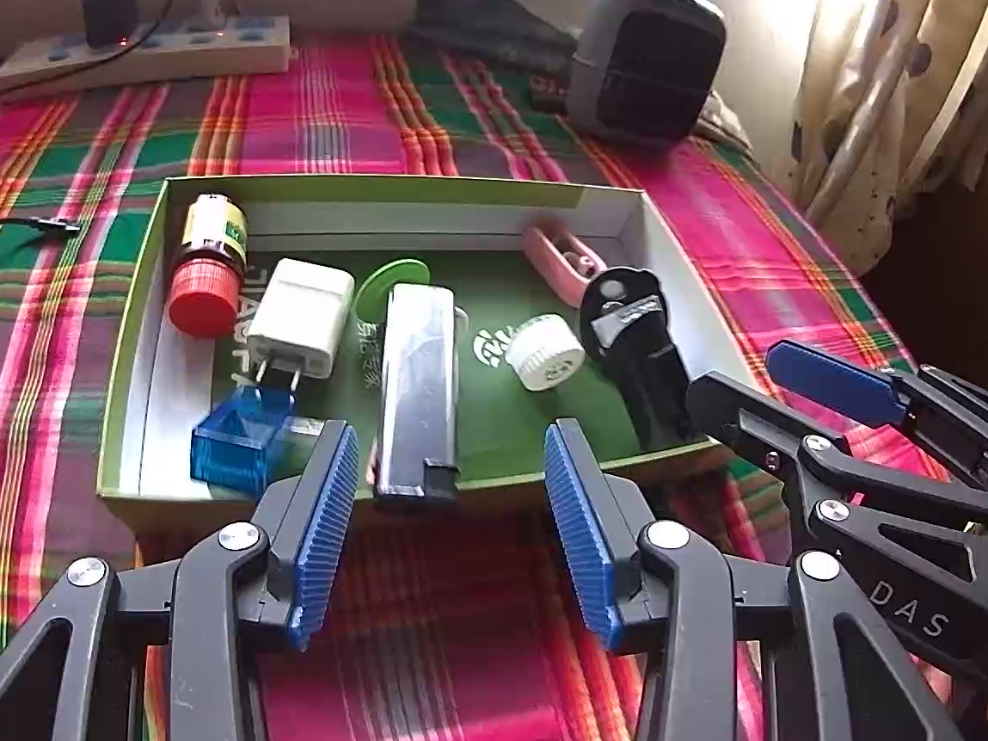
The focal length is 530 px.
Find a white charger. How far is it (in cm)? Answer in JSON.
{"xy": [302, 313], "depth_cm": 19.4}
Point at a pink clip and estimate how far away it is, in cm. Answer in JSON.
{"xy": [555, 251], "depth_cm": 24.9}
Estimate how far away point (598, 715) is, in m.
0.130
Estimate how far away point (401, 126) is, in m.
0.349
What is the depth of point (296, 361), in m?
0.189
